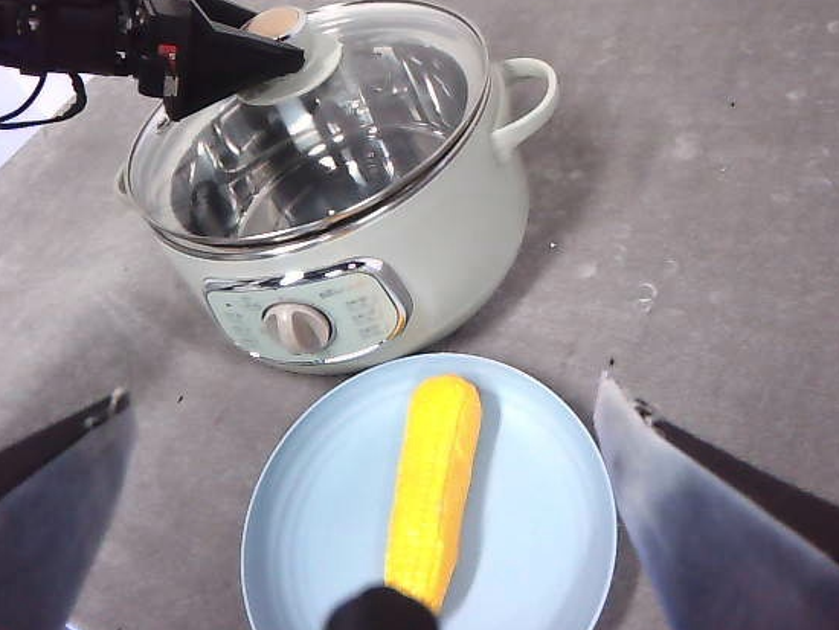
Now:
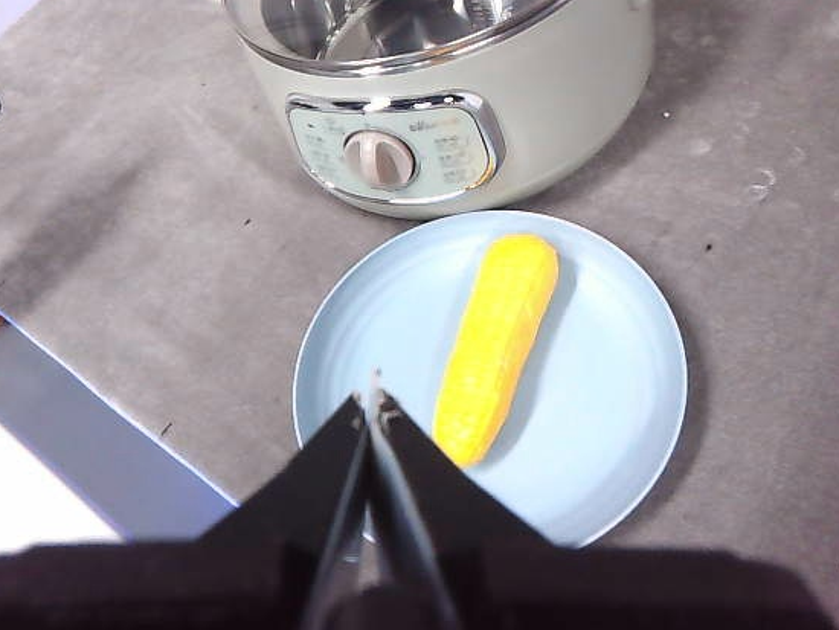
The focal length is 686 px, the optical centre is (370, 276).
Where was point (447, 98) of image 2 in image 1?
[350, 265]
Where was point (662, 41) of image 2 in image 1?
[538, 181]
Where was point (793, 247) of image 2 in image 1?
[685, 351]
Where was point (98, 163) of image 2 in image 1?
[25, 362]
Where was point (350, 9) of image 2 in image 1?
[253, 191]
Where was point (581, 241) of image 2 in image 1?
[497, 374]
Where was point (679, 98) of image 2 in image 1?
[561, 228]
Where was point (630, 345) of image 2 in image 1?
[560, 469]
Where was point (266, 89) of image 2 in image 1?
[183, 275]
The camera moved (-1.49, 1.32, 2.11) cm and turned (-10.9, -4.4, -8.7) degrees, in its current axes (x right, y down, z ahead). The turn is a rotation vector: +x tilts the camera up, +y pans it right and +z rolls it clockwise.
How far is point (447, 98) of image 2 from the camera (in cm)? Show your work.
Match in image 1: (350, 265)
Lens distortion: small
Without the rotation = (350, 265) rotated by (10.9, 4.4, 8.7) degrees = (415, 134)
Parallax in y = 134 - 98 = 36 px
Pixels from centre = 134 - 276 = -142 px
Depth = (focal length * move down - pixels from centre * move ahead) / parallax = (686 * 1.32 - (-142) * 2.11) / 36 = (905.52 - (-299.62)) / 36 = 1205.14 / 36 = 33.5 cm
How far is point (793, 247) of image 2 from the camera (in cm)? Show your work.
Match in image 1: (685, 351)
Lens distortion: small
Without the rotation = (685, 351) rotated by (10.9, 4.4, 8.7) degrees = (742, 273)
Parallax in x = 742 - 793 = -51 px
Pixels from centre = 742 - 370 = 372 px
Depth = (focal length * move right - pixels from centre * move ahead) / parallax = (686 * (-1.49) - 372 * 2.11) / (-51) = (-1022.14 - 784.92) / (-51) = -1807.06 / (-51) = 35.4 cm
